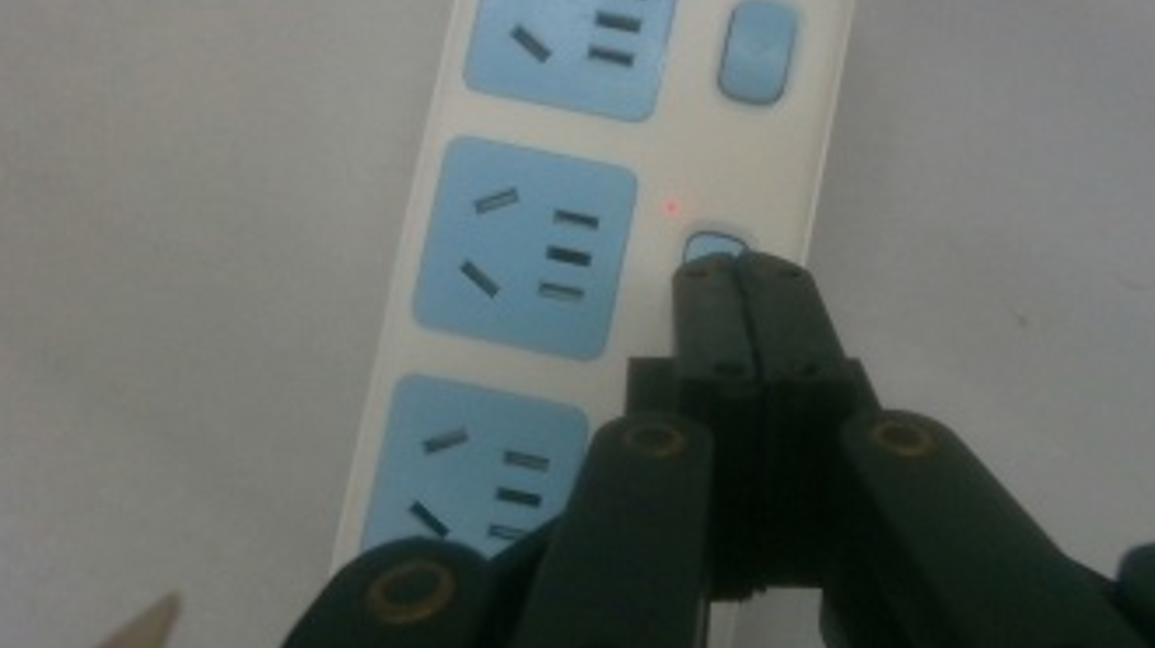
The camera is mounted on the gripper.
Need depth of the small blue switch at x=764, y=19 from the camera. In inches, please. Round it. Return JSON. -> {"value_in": 5}
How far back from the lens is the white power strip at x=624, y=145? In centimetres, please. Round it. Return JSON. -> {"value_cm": 13}
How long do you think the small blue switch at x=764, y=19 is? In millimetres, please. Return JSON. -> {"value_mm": 19}
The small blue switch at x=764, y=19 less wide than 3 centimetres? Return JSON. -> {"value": true}
